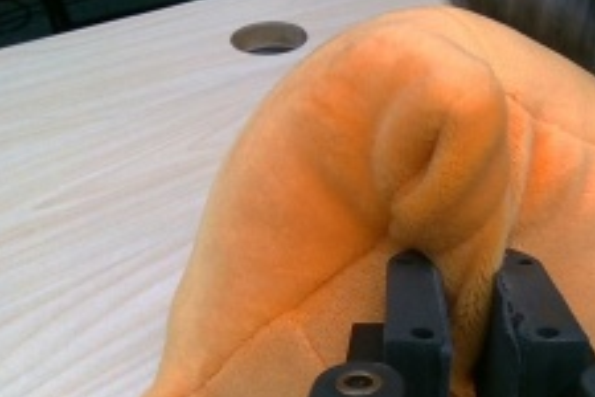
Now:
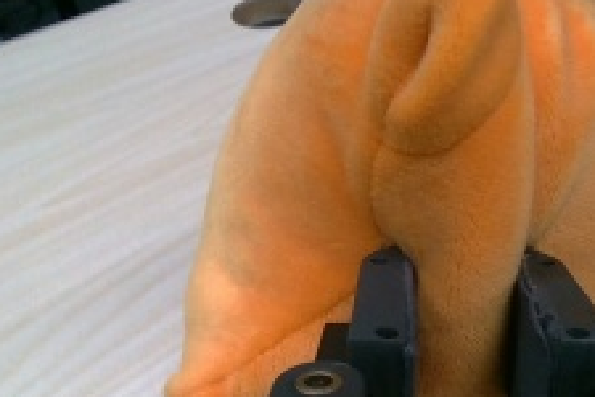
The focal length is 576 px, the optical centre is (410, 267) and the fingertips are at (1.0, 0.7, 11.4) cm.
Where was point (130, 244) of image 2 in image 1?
[122, 250]
